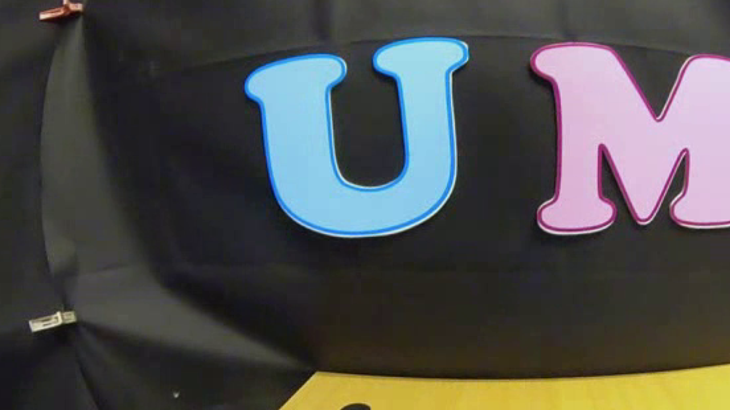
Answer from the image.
Could you estimate how far the point at (x=415, y=57) is from the camera?
Approx. 0.599 meters
Please report the distance between the lens and the point at (x=520, y=201).
Approx. 0.588 meters
Estimate the camera's range to the point at (x=515, y=73).
Approx. 0.568 meters
The point at (x=567, y=82) is less than 1.1 meters from camera, true?
Yes
Determine the distance from the point at (x=671, y=353) to the point at (x=187, y=46).
Approx. 1.066 meters
